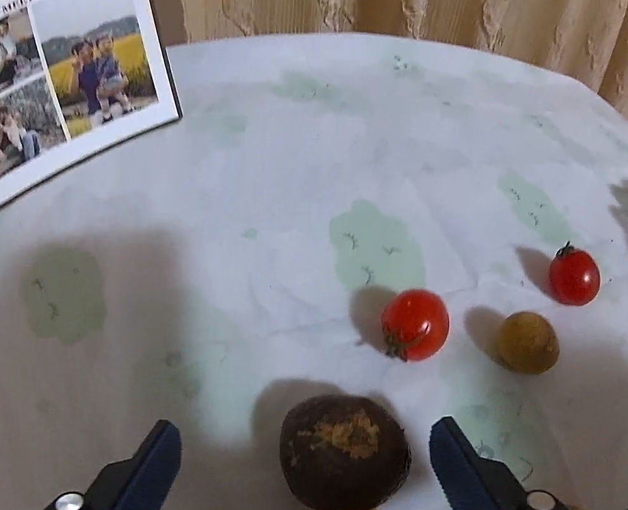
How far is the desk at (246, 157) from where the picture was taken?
It's 22.6 centimetres away.
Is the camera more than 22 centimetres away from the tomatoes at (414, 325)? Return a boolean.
false
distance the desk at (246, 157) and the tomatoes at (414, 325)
I'd say 14.6 centimetres.
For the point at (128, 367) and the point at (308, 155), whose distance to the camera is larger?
That would be the point at (308, 155).
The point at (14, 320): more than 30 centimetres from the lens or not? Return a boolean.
false
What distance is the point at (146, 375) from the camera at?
Roughly 13.1 centimetres from the viewpoint.
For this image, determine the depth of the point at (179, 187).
I'd say 20.6 centimetres.
